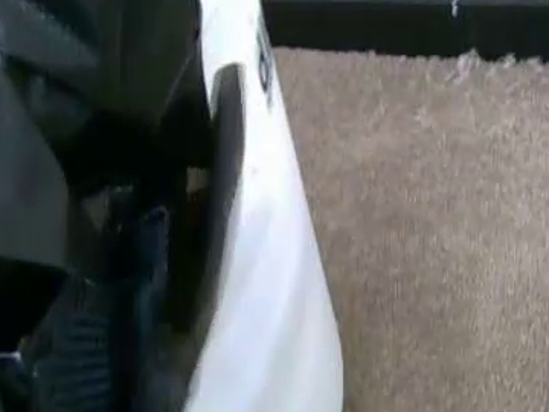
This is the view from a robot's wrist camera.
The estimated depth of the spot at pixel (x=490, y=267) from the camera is 36 cm.
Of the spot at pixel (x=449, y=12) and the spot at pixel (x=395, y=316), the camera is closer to the spot at pixel (x=395, y=316).
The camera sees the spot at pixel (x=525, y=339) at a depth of 33 cm.
